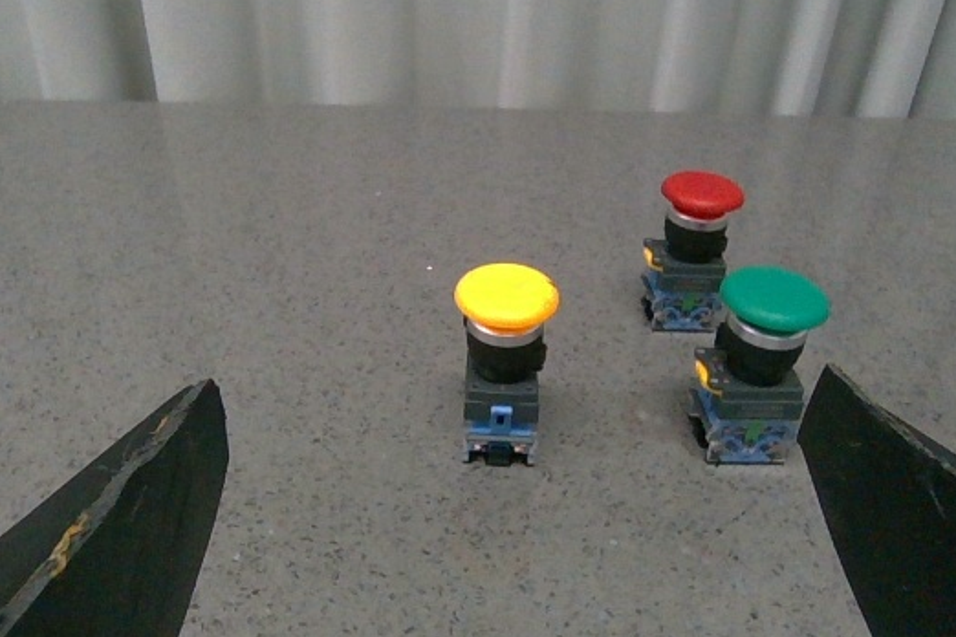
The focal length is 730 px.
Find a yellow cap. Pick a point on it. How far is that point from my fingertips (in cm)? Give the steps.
Where the fingertips would meet: pixel (501, 399), depth ≈ 10.2 cm
Yellow cap: pixel (508, 299), depth ≈ 27.0 cm
Forward = object depth − fingertip depth = 27.0 − 10.2 = 16.8 cm
Right of the fingertips ≈ 1.7 cm
Down from the fingertips ≈ -0.1 cm
Straight-line distance = √(forward² + right² + down²) = √(16.8² + 1.7² + (-0.1)²) = 16.9 cm
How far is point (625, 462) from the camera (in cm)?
30.1
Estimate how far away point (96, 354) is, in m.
0.361
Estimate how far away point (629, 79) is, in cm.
68.5
